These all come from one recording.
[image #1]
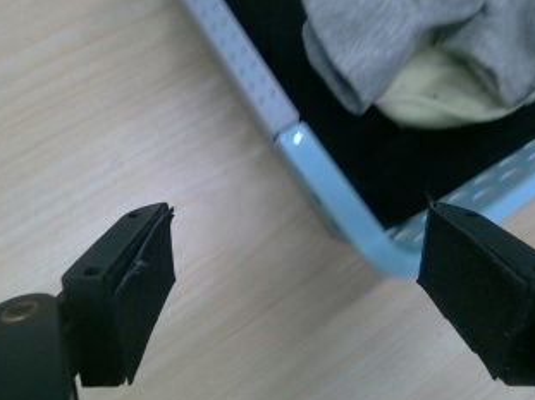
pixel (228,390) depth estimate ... 193 mm
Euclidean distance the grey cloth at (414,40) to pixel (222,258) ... 146 mm
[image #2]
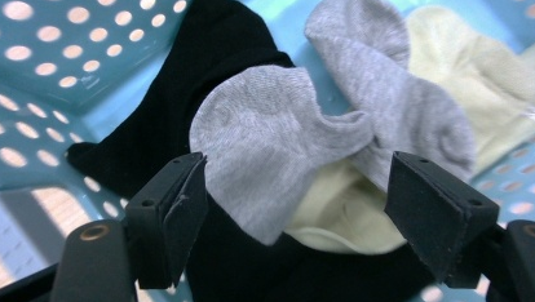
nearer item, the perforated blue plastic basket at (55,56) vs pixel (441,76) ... The perforated blue plastic basket at (55,56)
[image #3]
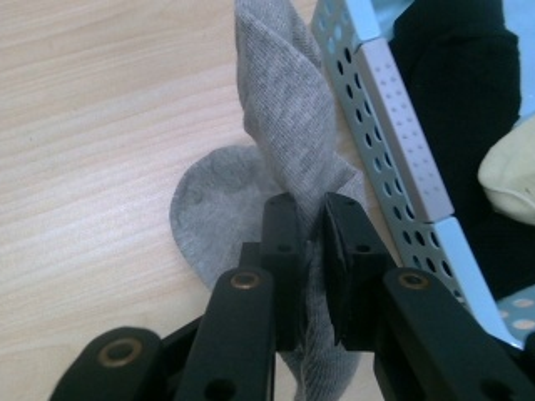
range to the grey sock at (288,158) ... 93 mm
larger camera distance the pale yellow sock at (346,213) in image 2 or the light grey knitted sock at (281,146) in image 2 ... The pale yellow sock
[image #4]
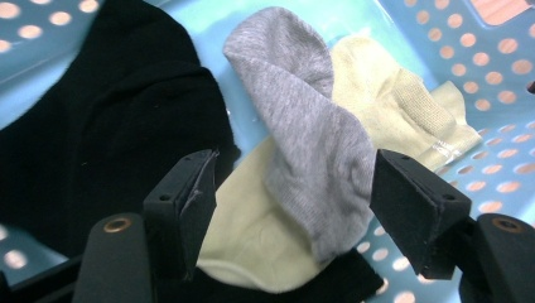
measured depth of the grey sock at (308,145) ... 136 mm
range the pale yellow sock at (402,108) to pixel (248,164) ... 105 mm
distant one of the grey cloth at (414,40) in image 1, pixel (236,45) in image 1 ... The grey cloth at (414,40) in image 1
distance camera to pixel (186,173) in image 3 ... 198 mm
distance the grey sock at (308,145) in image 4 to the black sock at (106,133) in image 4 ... 102 mm
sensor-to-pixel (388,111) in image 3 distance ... 146 mm
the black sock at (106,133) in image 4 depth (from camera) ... 137 mm
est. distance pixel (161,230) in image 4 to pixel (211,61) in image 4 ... 130 mm
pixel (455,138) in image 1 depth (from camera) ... 191 mm
